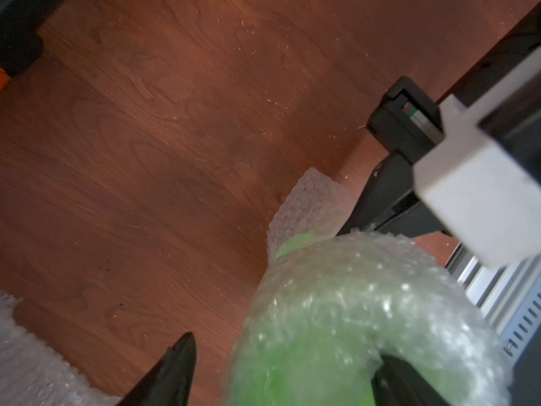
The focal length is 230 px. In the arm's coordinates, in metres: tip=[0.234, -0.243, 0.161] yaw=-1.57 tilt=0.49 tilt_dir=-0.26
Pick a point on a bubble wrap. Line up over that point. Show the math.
Bubble wrap: at (14, 371)
Where the gripper would land: (265, 259)
Error right in the picture ~ -0.232 m
Error up in the picture ~ -0.088 m
Picture right, in the arm's axes = (cos(yaw), sin(yaw)) = (cos(-1.57), sin(-1.57)) = (0.001, -1.000)
Picture up, in the arm's axes = (-sin(yaw), cos(yaw)) = (1.000, 0.001)
Move = error right * picture right + error up * picture up = -0.232 * (0.001, -1.000) + (-0.088) * (1.000, 0.001) = (-0.088, 0.232) m
Goal = tip + move = (0.234, -0.243) + (-0.088, 0.232) = (0.146, -0.011) m
Distance to move = sqrt((-0.088)**2 + 0.232**2) = 0.248 m
Already lined up (within 0.02 m)? 0.248 >= 0.02, so no
